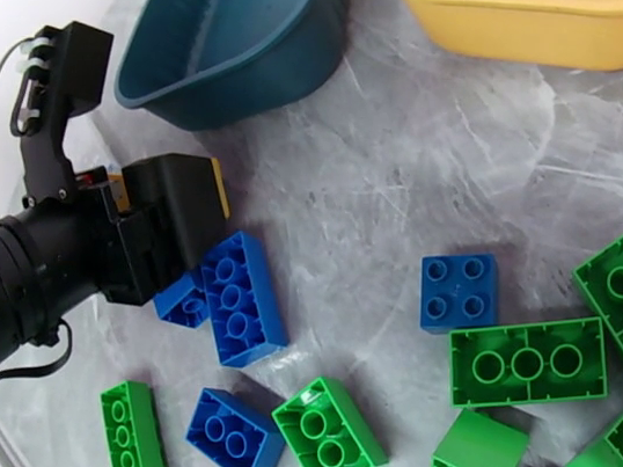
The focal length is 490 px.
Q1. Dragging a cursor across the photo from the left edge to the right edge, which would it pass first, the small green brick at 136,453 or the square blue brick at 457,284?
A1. the small green brick

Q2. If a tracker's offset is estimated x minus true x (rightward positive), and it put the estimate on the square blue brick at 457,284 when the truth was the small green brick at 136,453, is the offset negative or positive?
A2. positive

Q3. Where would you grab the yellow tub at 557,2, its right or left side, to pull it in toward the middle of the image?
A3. left

